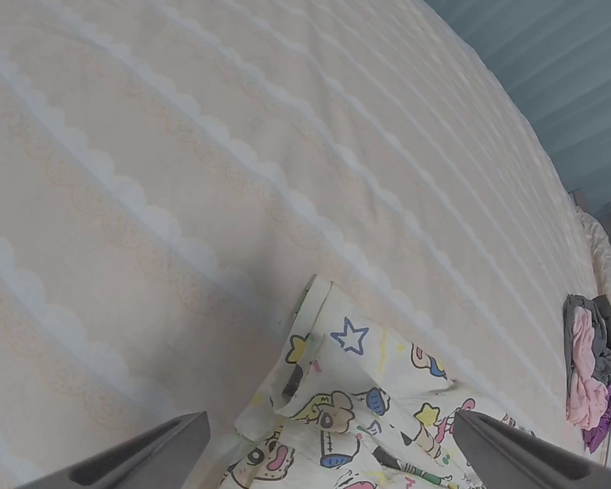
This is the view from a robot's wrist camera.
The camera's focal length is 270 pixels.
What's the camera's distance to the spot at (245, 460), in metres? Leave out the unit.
0.109
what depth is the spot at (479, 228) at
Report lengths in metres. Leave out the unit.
0.315
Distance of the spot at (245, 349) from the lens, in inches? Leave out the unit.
5.7
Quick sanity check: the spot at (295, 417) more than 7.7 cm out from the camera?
Yes
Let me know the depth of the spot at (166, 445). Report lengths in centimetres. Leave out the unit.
5.9
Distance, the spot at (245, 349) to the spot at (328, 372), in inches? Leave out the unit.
2.0
